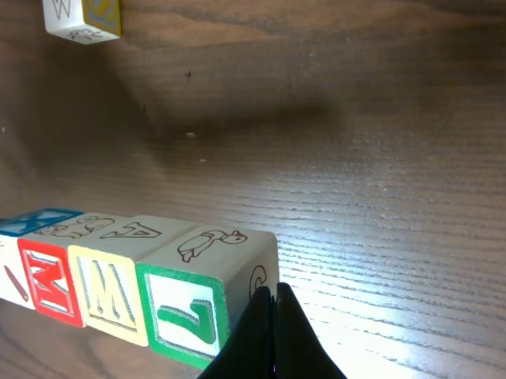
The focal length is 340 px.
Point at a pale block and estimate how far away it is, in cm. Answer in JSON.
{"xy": [105, 256], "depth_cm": 10.4}
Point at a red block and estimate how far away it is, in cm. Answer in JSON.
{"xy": [42, 256], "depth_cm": 12.0}
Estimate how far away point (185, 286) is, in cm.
9.1
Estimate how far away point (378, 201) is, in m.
0.18
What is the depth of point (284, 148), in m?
0.19
